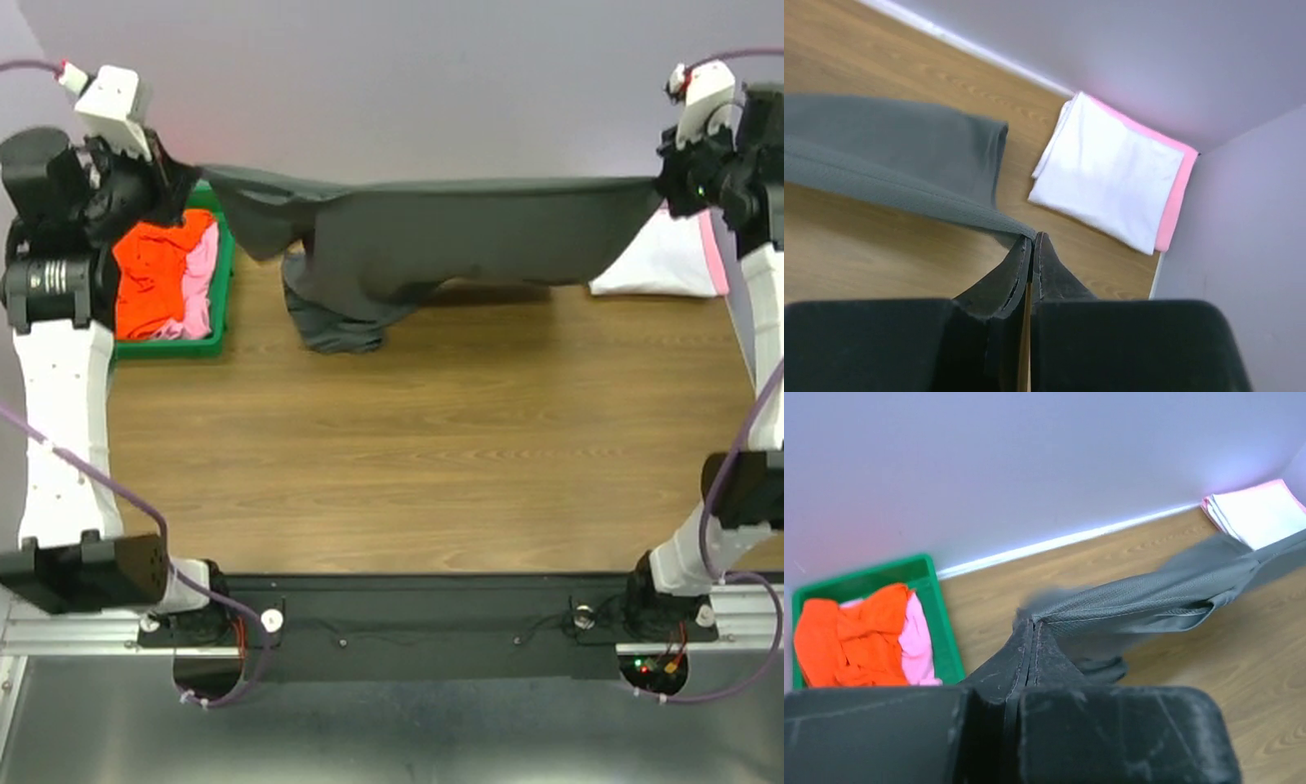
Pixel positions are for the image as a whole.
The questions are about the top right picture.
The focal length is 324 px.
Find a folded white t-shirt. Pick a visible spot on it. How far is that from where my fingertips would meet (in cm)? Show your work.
Where the fingertips would meet: pixel (1035, 240), depth ≈ 14.9 cm
Folded white t-shirt: pixel (1106, 170), depth ≈ 54.8 cm
Ahead = object depth − fingertip depth = 54.8 − 14.9 = 39.9 cm
Right of the fingertips ≈ 10.7 cm
Down from the fingertips ≈ -6.7 cm
Distance = √(ahead² + right² + down²) = √(39.9² + 10.7² + (-6.7)²) = 41.8 cm
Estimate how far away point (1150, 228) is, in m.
0.555
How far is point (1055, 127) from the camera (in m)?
0.576
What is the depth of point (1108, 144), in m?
0.560
